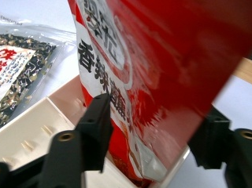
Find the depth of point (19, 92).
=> 24 cm.
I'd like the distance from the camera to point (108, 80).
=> 13 cm.
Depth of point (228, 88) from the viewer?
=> 26 cm.
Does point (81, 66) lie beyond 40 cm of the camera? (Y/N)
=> N.
